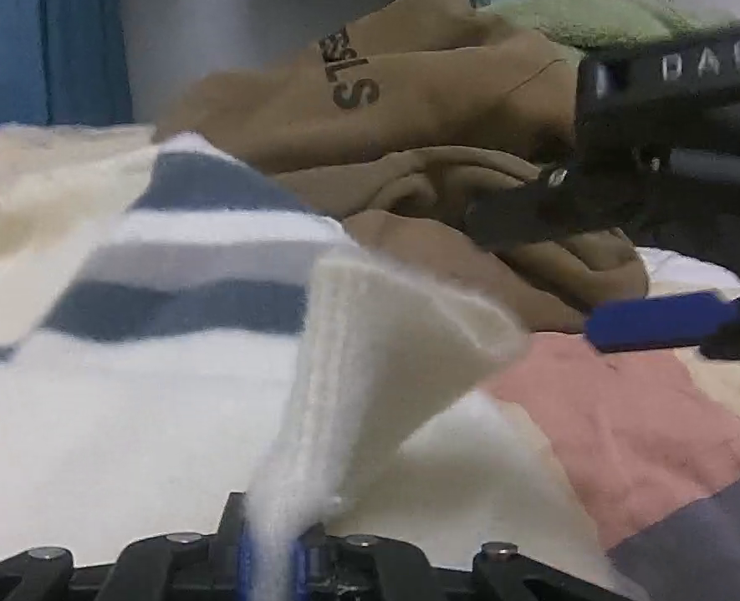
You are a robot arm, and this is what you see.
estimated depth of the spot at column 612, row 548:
9.2 inches
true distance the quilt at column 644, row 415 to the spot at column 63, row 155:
27.6 inches
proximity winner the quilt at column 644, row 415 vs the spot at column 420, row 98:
the quilt at column 644, row 415
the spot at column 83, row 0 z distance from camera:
72.1 inches
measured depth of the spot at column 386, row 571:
3.6 inches
